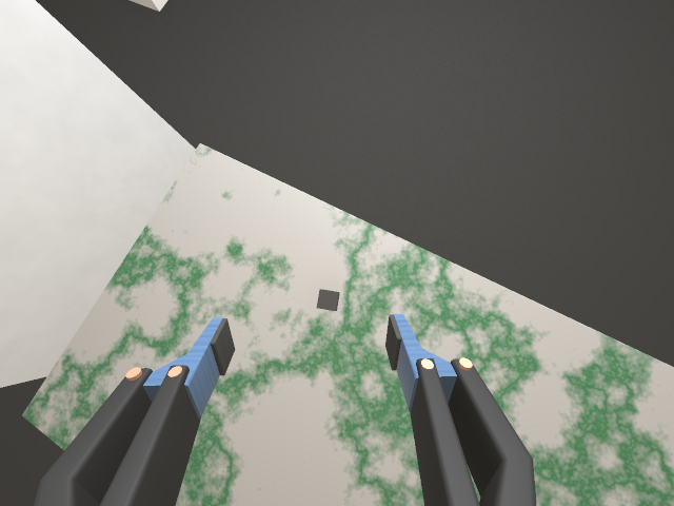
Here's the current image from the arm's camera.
Q: How much farther from the viewer is the spot at (663, 225) than the spot at (304, 326) (m)? Return JSON.
A: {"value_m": 0.557}
Q: If I'm looking through this camera, how far away is the block located at (328, 299) (m)? Return JSON.
A: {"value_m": 0.424}
Q: In terms of distance from the camera, by what margin does the spot at (383, 182) exceed the spot at (358, 257) (m)? Return JSON.
A: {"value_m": 0.685}
Q: How far is the spot at (560, 172) from me, looking through this camera (m)? Return JSON.
A: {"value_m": 1.086}
Q: I need to know which is nearer the camera, the spot at (118, 129) or the spot at (643, 123). Return JSON.
A: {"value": "spot at (118, 129)"}
